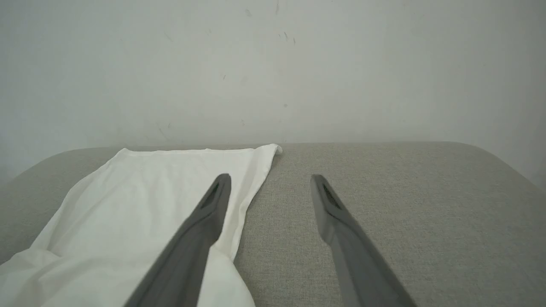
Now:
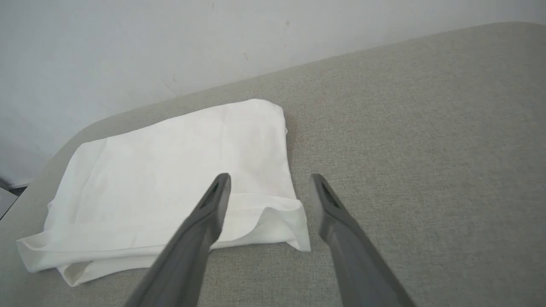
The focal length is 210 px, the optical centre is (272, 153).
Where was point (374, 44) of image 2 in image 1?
[355, 136]
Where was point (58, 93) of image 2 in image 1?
[42, 111]
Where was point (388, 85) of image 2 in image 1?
[367, 186]
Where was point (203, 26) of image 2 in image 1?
[211, 90]
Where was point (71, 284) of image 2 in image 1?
out of view
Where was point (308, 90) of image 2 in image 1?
[298, 175]
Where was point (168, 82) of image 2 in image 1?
[161, 127]
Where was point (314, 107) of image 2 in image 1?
[303, 194]
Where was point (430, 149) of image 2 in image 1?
[401, 259]
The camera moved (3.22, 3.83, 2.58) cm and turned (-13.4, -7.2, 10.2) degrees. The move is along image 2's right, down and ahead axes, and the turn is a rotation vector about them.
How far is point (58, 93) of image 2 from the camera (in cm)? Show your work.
Match in image 1: (42, 111)
Lens distortion: too large to triangulate
Depth by eye ~ 68.9 cm
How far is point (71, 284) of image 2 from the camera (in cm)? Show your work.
Match in image 1: out of view, so can't triangulate
Depth by eye ~ 21.7 cm
